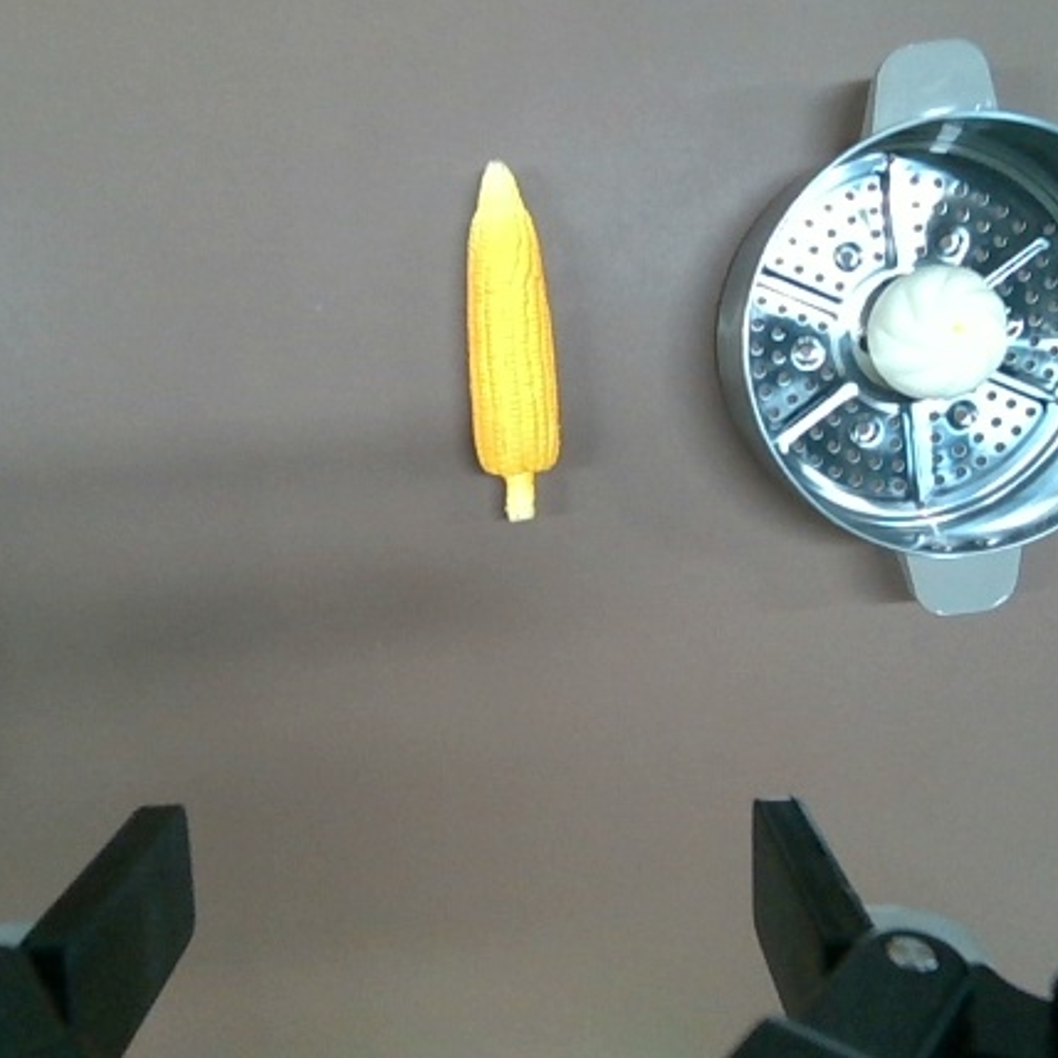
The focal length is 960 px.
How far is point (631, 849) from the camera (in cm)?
63.6
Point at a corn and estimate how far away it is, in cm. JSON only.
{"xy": [507, 292], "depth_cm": 54.5}
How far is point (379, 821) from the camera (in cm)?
63.2
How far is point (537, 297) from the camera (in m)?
0.551
